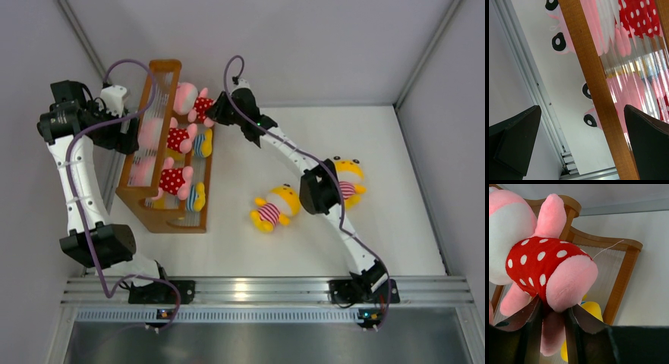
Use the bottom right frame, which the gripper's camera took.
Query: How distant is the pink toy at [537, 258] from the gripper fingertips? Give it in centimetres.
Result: Looks like 5.0 centimetres.
